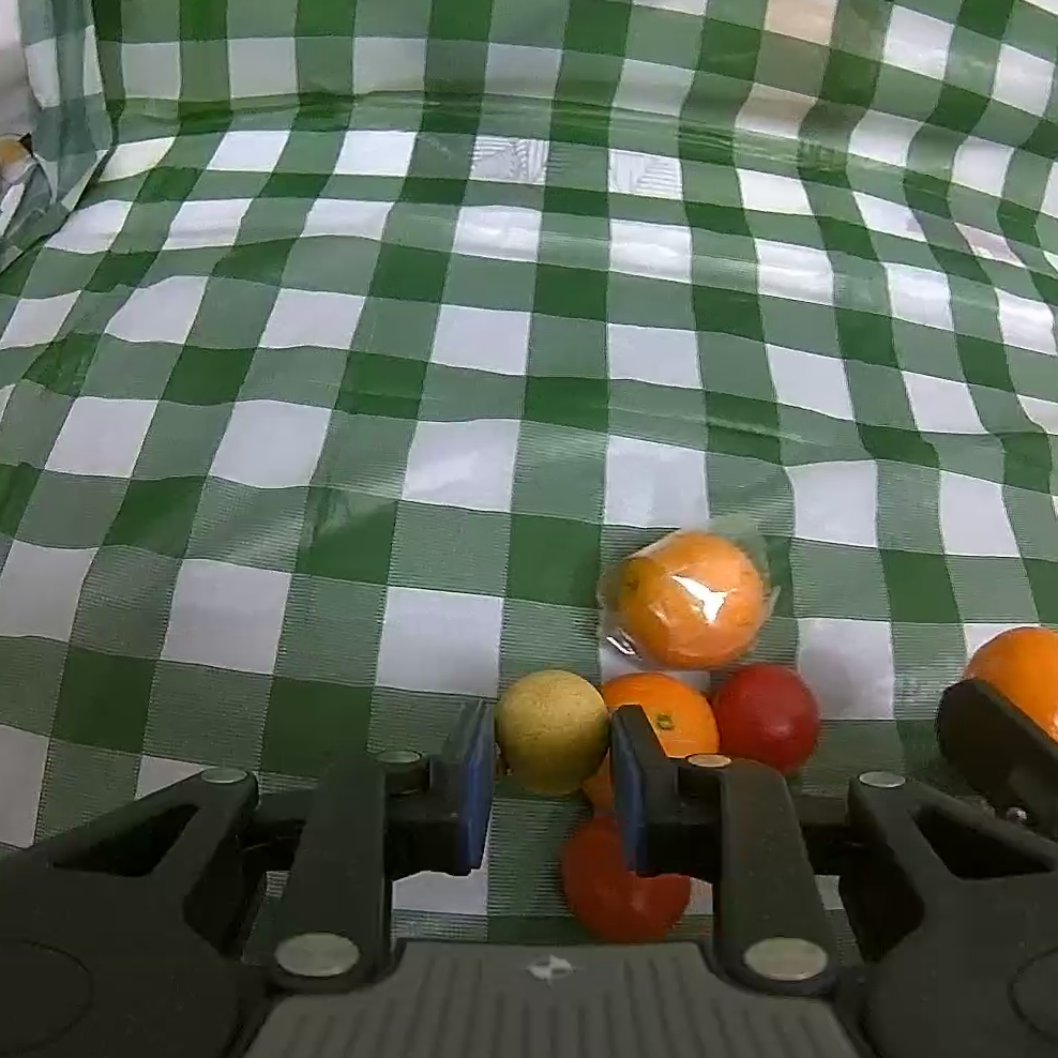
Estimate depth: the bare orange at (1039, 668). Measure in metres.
About 0.14 metres
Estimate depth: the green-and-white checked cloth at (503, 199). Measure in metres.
About 0.32 metres
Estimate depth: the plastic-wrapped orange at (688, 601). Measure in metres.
About 0.20 metres
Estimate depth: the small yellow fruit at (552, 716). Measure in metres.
About 0.14 metres
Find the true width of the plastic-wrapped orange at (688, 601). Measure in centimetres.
About 4 centimetres
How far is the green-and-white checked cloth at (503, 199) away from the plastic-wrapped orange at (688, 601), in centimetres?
About 20 centimetres
